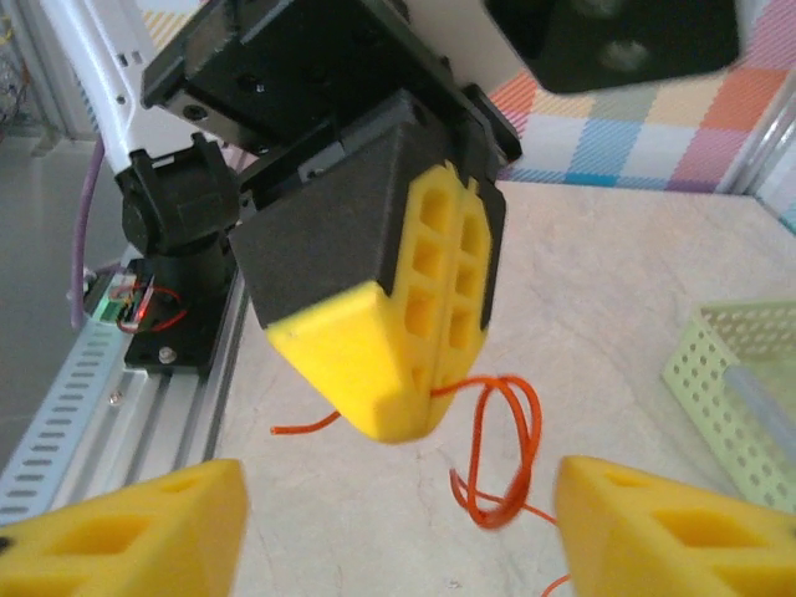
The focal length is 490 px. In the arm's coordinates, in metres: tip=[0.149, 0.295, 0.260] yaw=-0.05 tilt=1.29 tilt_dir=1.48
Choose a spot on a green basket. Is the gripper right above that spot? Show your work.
Green basket: pixel (730, 372)
Spot straight below the gripper: below the image
Offset right in the image ≈ 0.268 m
Offset up in the image ≈ 0.184 m
Image right, in the arm's axes = (cos(yaw), sin(yaw)) = (cos(-0.05), sin(-0.05)) = (0.999, -0.050)
Image up, in the arm's axes = (-sin(yaw), cos(yaw)) = (0.050, 0.999)
Move = offset right × image right + offset up × image up = 0.268 × (0.999, -0.050) + 0.184 × (0.050, 0.999) = (0.277, 0.170) m
Goal = tip + move = (0.149, 0.295) + (0.277, 0.170) = (0.426, 0.465) m
Length of the move = √(0.277² + 0.170²) = 0.325 m
Lined up (within 0.02 m)? 0.325 ≥ 0.02, so no
